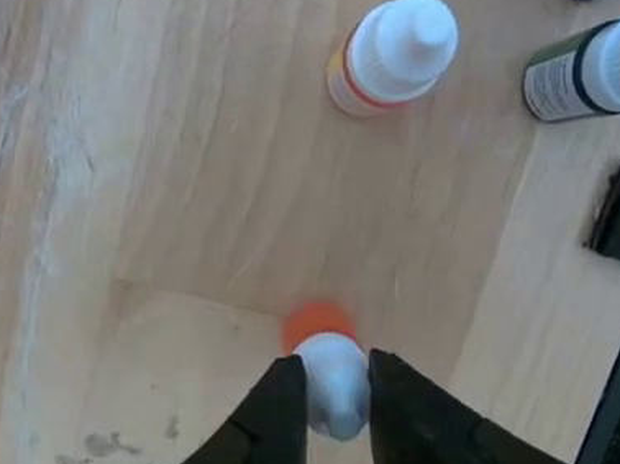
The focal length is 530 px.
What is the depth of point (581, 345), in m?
0.140
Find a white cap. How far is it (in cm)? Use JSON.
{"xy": [405, 35], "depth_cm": 8.1}
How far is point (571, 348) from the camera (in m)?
0.140
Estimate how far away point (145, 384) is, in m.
0.140
